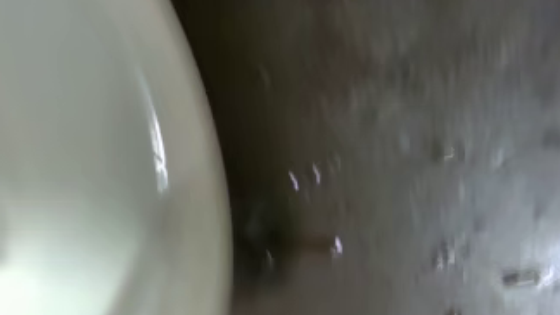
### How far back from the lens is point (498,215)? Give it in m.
0.107 m.

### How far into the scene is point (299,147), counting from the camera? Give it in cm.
10.3 cm.

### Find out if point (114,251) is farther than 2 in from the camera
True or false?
True.

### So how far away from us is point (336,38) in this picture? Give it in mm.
95 mm.

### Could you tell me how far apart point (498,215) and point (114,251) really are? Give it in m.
0.072 m.

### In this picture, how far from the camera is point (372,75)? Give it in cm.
9.7 cm.

